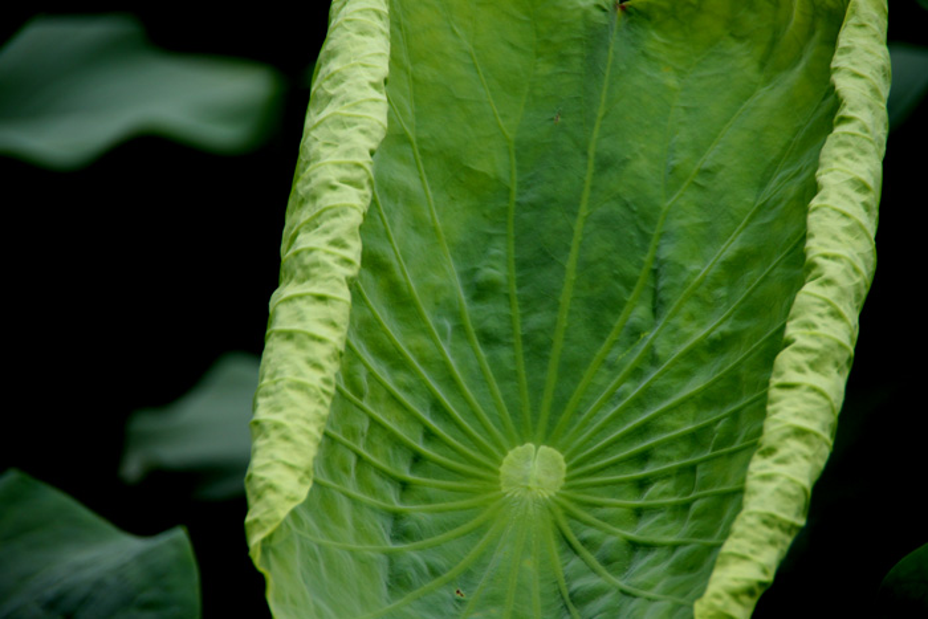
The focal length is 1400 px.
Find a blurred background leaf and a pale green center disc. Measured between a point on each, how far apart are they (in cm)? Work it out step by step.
Blurred background leaf: at (199, 432), depth ≈ 68.3 cm
Pale green center disc: at (532, 471), depth ≈ 49.6 cm
Difference across the image ≈ 15.3 cm
Depth difference = 68.3 - 49.6 = 18.7 cm
Straight-line distance = √(difference across the image² + depth difference²) = √(15.3² + 18.7²) = 24.2 cm
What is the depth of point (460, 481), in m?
0.49
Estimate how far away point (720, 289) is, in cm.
49.0
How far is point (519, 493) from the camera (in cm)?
49.2
